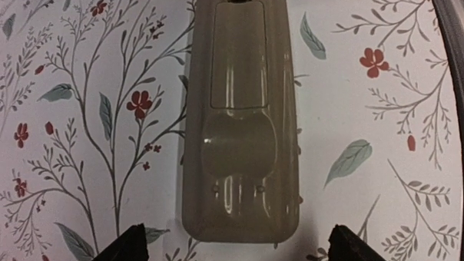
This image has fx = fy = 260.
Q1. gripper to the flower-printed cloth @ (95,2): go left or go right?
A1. left

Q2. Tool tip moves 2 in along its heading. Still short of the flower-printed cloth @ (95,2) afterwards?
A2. yes

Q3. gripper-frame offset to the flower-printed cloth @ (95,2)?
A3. left: 4.1 in, up: 3.4 in, forward: 4.7 in

